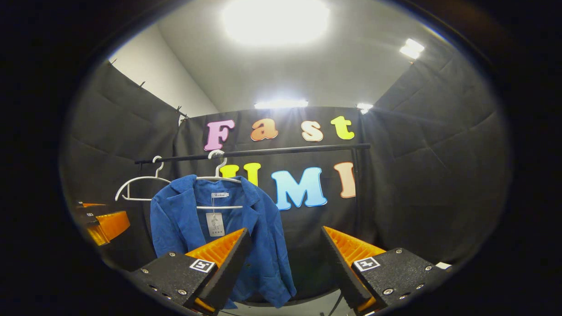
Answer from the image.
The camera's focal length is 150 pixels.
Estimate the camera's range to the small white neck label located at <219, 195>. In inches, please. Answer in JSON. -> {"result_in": 15.8}
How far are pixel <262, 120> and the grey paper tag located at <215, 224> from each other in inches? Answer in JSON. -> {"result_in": 40.4}
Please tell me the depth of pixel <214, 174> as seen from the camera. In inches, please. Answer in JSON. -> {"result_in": 40.6}
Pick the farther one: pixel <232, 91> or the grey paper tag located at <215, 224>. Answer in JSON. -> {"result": "pixel <232, 91>"}
